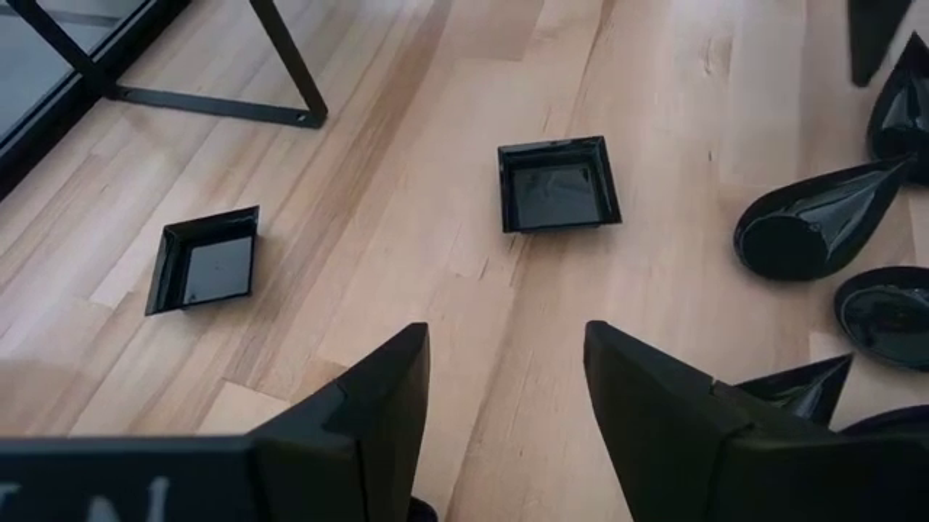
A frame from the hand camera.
Is the square plate @ (205,261) to the gripper's left or to its right? Tell me briefly. To grasp the square plate @ (205,261), the jaws have to slide left.
How far does the hand have to reach forward to get level with the square plate @ (205,261)? Tell me briefly. The gripper's remaining advance to be level with the square plate @ (205,261) is 17.2 cm.
